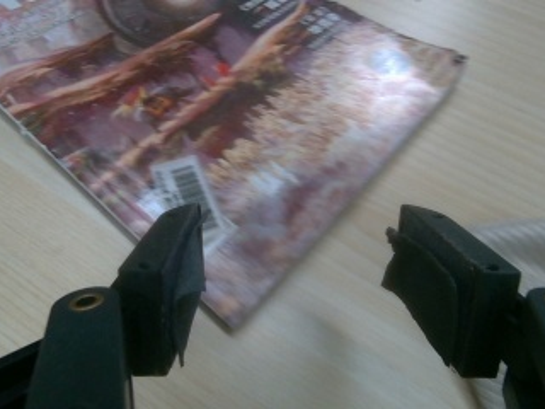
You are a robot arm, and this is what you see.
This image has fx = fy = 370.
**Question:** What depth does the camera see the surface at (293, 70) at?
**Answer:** about 19.8 centimetres

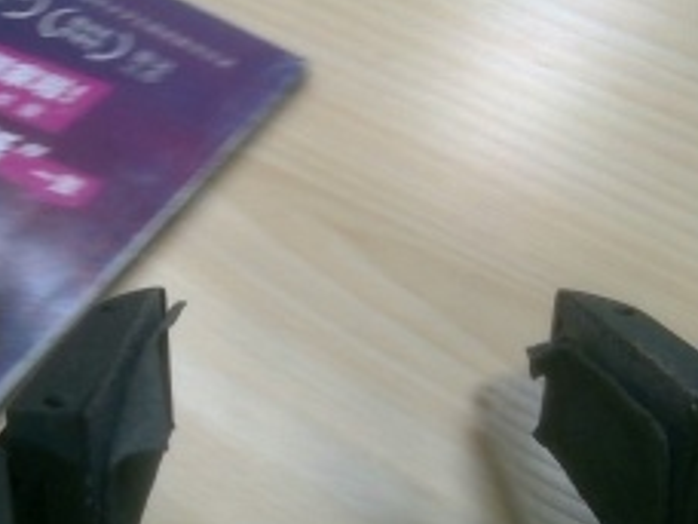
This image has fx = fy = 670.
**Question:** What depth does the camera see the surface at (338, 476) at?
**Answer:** about 14.2 centimetres

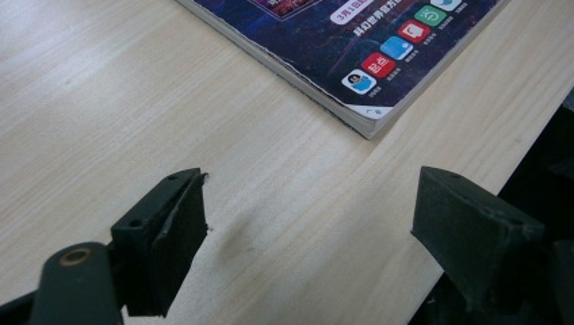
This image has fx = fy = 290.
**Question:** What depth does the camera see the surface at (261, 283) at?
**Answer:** about 11.0 centimetres

